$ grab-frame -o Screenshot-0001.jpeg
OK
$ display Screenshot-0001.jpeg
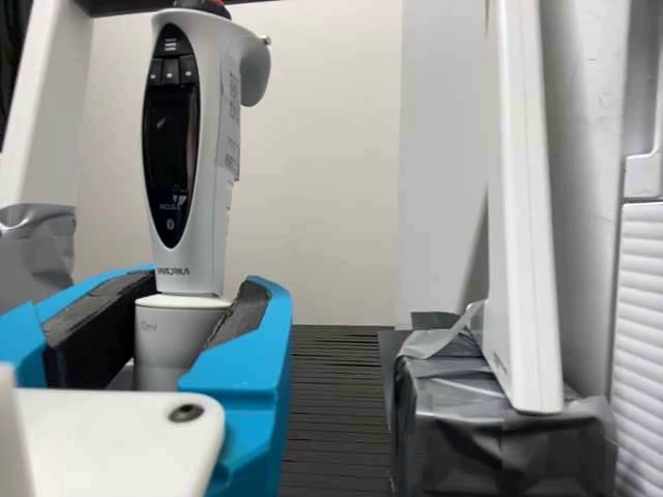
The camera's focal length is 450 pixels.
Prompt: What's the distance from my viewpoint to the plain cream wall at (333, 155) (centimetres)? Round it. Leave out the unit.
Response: 89

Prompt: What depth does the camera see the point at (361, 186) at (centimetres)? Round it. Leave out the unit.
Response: 88

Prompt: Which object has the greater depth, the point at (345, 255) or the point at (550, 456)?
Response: point at (345, 255)

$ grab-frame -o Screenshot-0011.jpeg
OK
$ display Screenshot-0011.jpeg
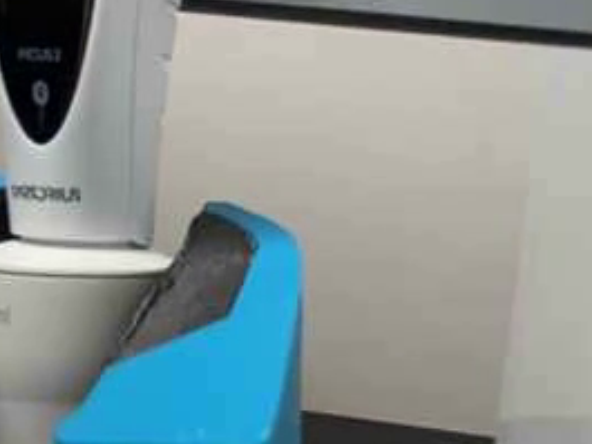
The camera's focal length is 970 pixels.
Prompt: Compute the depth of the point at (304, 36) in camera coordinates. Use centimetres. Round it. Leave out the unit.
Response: 76

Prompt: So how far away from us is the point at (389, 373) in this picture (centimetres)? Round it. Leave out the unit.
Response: 79

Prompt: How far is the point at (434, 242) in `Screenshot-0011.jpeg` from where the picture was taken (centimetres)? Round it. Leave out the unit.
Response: 76

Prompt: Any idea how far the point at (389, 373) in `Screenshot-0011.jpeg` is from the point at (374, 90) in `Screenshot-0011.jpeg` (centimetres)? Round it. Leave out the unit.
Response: 23

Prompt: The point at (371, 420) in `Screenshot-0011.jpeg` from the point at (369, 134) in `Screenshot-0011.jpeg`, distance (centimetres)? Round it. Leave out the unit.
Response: 23

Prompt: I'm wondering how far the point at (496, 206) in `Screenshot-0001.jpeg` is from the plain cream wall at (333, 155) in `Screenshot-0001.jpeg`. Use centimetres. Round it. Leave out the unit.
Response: 69

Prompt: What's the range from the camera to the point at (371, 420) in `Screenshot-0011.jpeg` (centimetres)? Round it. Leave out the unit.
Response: 80

